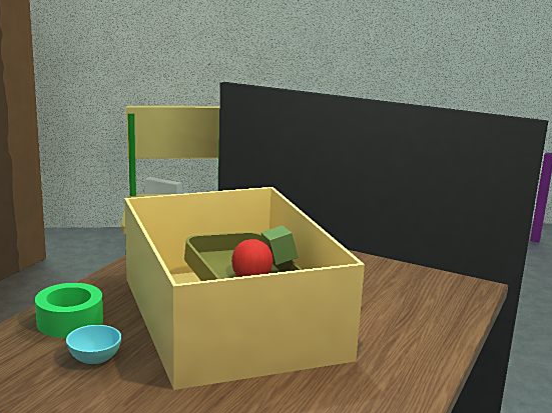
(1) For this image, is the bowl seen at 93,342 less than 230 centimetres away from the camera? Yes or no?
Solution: yes
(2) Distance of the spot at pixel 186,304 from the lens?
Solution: 106 centimetres
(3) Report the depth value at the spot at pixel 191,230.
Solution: 145 centimetres
